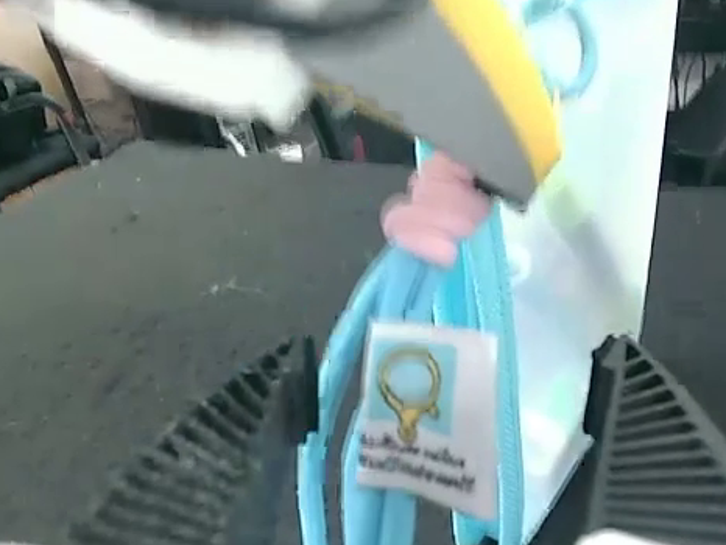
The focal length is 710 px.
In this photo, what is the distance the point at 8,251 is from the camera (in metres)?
0.555

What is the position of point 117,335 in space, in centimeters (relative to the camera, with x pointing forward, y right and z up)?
(42.7, -14.6, -3.7)

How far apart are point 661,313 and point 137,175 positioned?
0.455 meters

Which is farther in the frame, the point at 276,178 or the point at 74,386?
the point at 276,178

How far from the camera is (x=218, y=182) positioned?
57.1 cm

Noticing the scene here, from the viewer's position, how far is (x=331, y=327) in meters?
0.386

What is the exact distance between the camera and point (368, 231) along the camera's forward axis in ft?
1.511

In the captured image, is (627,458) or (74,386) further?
(74,386)

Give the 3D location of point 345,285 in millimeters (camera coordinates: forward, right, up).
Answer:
(417, -11, -8)

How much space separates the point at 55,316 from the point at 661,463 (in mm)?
439

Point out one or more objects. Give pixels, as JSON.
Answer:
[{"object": "paper tag", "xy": [410, 413]}]

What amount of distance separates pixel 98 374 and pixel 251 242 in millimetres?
133

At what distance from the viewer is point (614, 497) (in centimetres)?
8.8

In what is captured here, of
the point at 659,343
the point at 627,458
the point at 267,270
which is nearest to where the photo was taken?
the point at 627,458

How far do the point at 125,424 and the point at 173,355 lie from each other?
4.9 centimetres

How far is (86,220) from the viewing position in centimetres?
56.9

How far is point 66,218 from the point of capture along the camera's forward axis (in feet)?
1.907

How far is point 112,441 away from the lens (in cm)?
35.4
